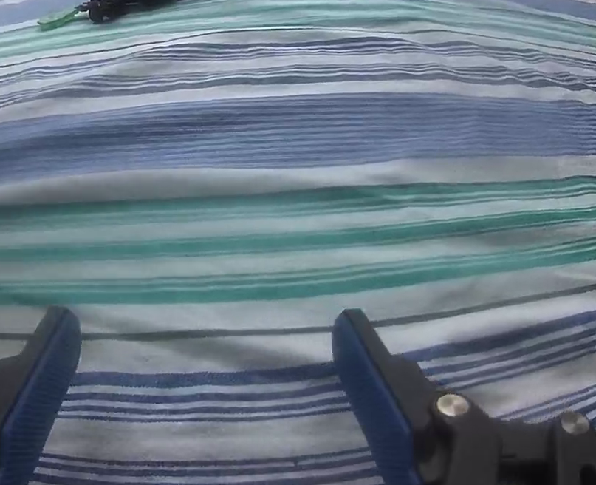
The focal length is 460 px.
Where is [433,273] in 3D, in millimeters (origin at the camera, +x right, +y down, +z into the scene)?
(49, 12, 156)

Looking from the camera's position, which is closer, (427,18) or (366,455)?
(366,455)

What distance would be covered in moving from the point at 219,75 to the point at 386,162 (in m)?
0.103

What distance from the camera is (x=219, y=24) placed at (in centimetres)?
26.7

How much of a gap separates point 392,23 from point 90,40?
0.206 m

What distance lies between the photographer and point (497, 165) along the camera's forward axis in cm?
19.5

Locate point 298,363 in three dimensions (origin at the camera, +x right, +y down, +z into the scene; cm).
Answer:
(0.1, 3.6, 13.3)

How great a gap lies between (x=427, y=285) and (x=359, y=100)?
10.8 cm

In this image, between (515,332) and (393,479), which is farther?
(515,332)

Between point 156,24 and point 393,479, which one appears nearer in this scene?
point 393,479

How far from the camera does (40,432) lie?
76 mm

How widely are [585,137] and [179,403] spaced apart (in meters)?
0.245

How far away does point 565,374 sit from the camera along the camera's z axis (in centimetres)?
13.3

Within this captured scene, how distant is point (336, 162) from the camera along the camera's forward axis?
189 millimetres

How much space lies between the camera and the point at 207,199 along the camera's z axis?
0.559ft

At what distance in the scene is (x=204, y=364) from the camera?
0.130 metres

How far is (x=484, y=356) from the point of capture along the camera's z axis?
13.7cm

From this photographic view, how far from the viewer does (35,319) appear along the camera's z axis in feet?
0.431

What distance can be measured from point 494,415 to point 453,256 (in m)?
0.061

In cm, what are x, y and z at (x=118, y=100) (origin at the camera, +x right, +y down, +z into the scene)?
(-9.0, -7.2, 20.8)

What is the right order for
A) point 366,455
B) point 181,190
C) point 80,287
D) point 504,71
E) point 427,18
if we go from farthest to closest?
point 427,18 → point 504,71 → point 181,190 → point 80,287 → point 366,455

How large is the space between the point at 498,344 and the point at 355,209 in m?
0.074

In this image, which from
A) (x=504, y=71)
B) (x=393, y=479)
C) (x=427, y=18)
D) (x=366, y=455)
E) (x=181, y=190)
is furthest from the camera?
(x=427, y=18)
